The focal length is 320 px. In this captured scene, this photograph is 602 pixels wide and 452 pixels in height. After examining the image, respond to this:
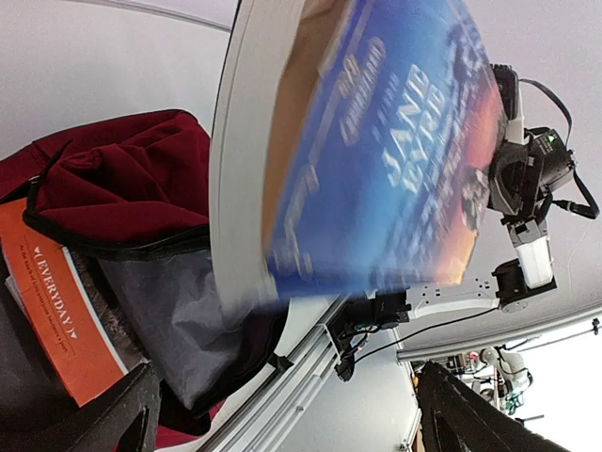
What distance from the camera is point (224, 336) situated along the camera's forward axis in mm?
276

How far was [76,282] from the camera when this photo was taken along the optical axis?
223 millimetres

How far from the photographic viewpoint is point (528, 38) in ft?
1.654

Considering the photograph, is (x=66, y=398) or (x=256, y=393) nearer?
(x=66, y=398)

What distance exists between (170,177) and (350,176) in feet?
0.801

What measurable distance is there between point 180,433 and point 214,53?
0.697m

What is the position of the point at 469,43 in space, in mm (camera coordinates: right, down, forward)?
(93, -93, 133)

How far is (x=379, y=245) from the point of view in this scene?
13.9cm

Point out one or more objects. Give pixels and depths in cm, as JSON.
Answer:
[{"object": "bag", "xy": [122, 174], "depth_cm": 22.8}, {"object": "orange book", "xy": [65, 321], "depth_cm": 20.3}]

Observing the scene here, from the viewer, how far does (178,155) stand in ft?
1.032

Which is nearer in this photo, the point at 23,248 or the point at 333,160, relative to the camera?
the point at 333,160

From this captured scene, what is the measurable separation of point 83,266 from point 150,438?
0.672 ft

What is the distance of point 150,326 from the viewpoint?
23.1cm

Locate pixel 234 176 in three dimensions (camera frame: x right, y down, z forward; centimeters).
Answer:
(-1.6, -1.2, 8.7)

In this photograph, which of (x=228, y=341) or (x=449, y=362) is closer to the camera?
(x=228, y=341)

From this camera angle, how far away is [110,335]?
23.0 centimetres

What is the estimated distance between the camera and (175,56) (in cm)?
53.1

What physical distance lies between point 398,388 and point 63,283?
907 millimetres
